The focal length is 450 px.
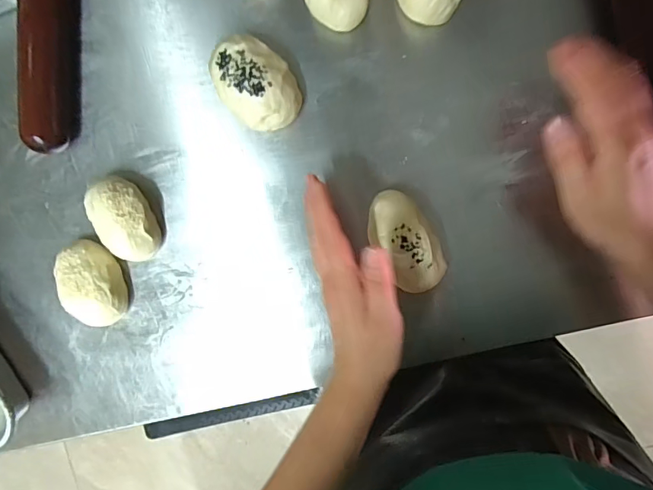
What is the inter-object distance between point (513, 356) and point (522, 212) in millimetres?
266

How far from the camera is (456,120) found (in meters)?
0.41

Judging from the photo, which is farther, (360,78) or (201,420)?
(201,420)

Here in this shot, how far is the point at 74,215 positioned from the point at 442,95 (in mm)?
375

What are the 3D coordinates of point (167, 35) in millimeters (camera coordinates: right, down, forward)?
(-162, -213, 454)

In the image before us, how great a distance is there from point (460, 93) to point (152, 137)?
0.30 meters

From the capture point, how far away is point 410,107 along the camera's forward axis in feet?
1.34

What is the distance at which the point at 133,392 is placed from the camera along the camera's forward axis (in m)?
0.46

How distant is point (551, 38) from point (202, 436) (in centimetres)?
139.6

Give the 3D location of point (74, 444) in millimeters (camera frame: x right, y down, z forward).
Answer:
(-788, 624, 1397)

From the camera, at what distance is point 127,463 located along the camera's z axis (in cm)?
139.4

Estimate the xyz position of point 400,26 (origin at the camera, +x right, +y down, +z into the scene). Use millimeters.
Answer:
(66, -195, 399)

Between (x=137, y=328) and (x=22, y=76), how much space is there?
258 millimetres

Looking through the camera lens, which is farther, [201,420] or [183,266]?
[201,420]

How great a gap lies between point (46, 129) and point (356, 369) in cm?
35.8

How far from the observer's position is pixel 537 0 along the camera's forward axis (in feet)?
1.29

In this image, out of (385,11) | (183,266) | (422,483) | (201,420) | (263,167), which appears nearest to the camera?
(422,483)

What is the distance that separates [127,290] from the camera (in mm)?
447

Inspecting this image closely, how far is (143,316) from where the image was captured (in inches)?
17.85

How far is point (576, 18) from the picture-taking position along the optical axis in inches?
15.07

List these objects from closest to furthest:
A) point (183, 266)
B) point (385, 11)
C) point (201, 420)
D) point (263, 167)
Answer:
point (385, 11), point (183, 266), point (263, 167), point (201, 420)

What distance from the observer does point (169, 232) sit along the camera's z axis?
44.2 centimetres

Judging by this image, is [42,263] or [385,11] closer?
[385,11]
